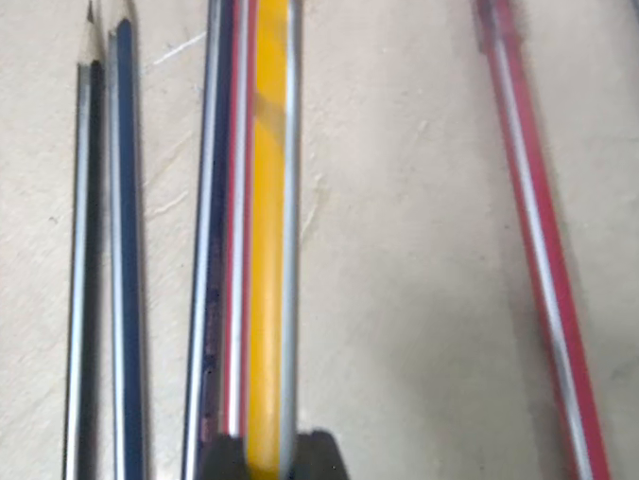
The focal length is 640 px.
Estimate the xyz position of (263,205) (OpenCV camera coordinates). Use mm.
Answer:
(-8, -5, 93)

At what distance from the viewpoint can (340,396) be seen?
151mm

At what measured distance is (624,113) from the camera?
0.142 metres

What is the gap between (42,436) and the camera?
16.9cm

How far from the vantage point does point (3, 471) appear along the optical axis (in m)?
0.170

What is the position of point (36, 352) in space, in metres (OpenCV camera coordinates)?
(-0.076, 0.027, 0.171)

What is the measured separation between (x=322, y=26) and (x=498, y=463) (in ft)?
0.329

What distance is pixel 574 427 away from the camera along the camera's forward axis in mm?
136

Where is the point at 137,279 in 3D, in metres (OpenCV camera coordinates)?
(-0.047, 0.009, 0.163)

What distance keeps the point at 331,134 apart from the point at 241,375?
0.056m

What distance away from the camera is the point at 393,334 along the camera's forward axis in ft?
0.490

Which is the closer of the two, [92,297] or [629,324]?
[629,324]

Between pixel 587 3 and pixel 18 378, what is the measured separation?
0.167m

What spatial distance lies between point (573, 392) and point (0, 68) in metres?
0.171

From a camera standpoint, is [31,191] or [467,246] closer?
[467,246]

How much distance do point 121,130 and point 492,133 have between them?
94mm

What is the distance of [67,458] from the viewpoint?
6.34 inches

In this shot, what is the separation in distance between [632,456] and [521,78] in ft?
0.242

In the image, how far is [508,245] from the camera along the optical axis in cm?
14.5

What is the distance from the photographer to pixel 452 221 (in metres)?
0.148
